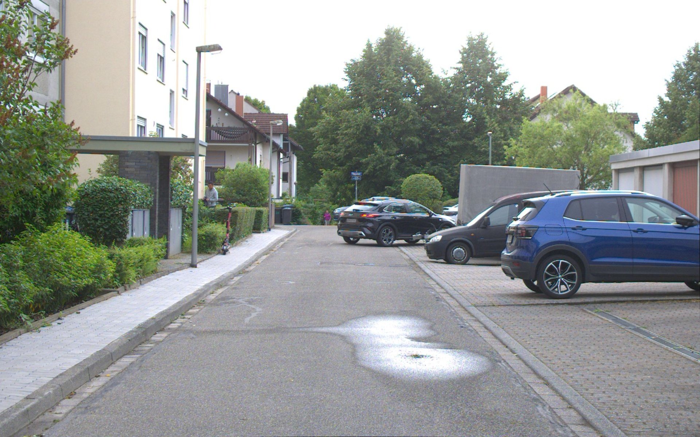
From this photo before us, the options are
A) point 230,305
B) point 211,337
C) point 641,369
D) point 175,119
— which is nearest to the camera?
point 641,369

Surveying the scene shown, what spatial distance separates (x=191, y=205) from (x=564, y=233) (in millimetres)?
13478

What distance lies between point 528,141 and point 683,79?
10469mm

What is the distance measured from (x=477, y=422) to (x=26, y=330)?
566cm

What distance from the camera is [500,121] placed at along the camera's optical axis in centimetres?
6848

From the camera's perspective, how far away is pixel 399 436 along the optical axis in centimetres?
798

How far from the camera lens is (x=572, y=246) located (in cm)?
1832

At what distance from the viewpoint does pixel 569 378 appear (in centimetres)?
1065

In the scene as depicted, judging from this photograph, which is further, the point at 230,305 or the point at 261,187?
the point at 261,187

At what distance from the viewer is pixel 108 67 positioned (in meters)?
35.5

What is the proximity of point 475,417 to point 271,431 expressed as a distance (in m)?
1.52

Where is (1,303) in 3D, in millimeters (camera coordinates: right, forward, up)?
(-3154, 11390, -815)

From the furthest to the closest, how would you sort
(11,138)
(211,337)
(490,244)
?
(490,244)
(211,337)
(11,138)

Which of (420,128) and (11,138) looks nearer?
(11,138)

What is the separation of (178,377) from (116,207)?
12.3 metres

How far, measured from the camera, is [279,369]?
11.0 metres

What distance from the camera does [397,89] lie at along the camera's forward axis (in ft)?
230

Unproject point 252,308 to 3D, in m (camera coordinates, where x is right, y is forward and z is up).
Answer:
(-1.31, 17.18, -1.29)

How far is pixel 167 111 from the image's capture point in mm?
40763

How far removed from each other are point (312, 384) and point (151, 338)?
11.9 ft

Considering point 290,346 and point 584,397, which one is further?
point 290,346

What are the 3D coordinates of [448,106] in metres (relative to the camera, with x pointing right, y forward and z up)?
(5.78, 71.20, 6.12)

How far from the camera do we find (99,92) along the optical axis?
35513mm
